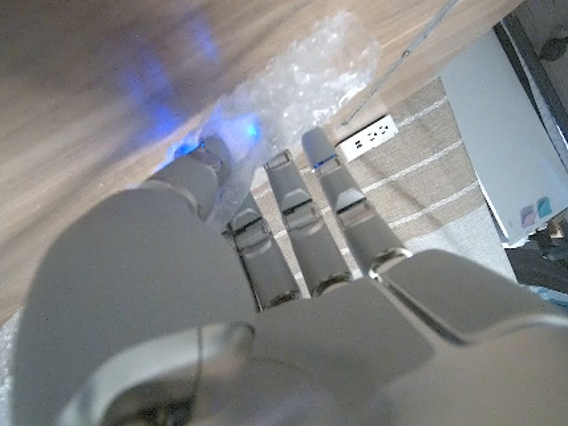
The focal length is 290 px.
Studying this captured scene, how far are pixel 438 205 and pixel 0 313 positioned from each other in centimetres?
88.4

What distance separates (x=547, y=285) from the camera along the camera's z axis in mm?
1735

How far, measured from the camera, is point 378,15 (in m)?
0.177

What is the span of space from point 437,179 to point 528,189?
106.1 cm

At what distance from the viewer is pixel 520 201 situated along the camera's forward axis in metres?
1.537

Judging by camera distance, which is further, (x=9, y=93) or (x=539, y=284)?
(x=539, y=284)

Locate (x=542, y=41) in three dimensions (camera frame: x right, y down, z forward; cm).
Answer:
(116.8, -71.5, 151.2)

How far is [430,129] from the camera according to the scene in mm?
821

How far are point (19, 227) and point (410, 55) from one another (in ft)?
1.124

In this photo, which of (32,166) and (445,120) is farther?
(445,120)

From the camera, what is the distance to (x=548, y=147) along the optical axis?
1.575 m

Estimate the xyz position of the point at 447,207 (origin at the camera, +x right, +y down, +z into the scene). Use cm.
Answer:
(42.2, -1.0, 81.7)

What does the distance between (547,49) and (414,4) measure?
5.903 ft

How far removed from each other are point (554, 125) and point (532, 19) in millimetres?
460

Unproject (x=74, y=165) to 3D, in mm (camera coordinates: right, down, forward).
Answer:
(-93, -19, 123)

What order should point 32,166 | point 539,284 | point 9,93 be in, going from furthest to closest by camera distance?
point 539,284 → point 32,166 → point 9,93

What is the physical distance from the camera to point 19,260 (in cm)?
18.1

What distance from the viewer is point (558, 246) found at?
1616mm

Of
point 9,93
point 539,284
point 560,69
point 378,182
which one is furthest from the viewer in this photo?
point 539,284

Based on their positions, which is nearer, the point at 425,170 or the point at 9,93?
the point at 9,93

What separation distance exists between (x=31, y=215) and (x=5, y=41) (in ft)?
0.350

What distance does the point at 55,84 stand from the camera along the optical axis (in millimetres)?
81

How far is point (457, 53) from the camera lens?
0.478 m
